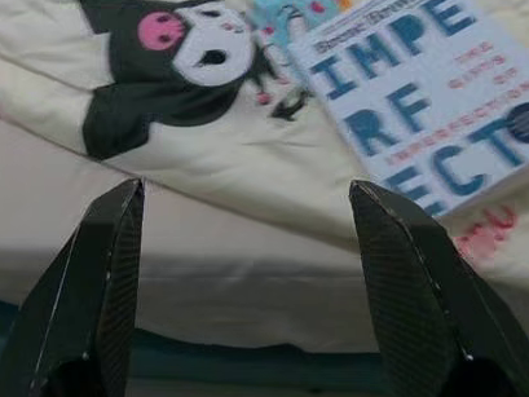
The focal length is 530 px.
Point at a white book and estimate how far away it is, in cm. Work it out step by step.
Pixel: (442, 88)
Opposite edges: (357, 153), (517, 43)
Apparent size = sqrt((517 - 357)**2 + (153 - 43)**2) = 194 px
True size ~ 14.4 cm
Depth = focal length * true size / apparent size = 530 * 14.4 / 194 = 39.3 cm
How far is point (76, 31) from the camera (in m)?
0.472
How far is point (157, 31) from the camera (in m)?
0.459
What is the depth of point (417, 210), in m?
0.094
